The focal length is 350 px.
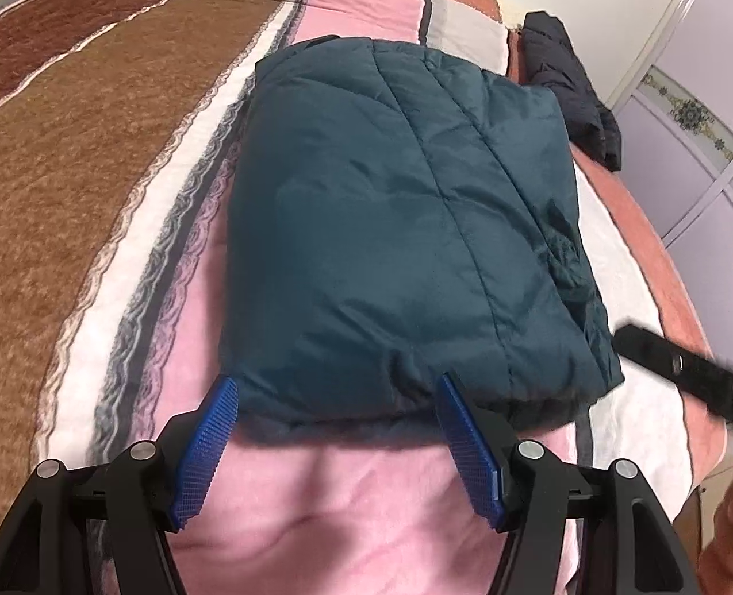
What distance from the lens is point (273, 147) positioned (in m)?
0.172

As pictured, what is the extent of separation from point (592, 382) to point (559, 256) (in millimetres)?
77

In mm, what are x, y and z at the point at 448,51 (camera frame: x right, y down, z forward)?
(265, -742, 873)

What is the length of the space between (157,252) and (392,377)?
0.565ft

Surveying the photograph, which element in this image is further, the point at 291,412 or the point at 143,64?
the point at 143,64

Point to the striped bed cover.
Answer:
(23, 216)

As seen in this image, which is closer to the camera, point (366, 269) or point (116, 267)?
point (366, 269)

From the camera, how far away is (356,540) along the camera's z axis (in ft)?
0.549

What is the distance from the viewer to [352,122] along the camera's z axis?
0.172 metres

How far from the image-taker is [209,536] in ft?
0.459

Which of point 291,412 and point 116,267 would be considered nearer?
point 291,412

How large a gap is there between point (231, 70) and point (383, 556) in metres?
0.506

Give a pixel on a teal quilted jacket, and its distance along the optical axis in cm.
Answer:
(397, 238), 15.0 cm

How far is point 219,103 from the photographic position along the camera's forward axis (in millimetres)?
310

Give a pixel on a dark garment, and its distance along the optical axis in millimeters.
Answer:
(570, 84), 812 millimeters

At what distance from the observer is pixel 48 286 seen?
0.154 m

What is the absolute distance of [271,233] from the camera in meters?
0.150

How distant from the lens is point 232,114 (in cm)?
30.9

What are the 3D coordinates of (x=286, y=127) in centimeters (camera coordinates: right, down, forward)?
(-4.2, -9.3, 17.4)

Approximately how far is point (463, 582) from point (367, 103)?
1.008ft
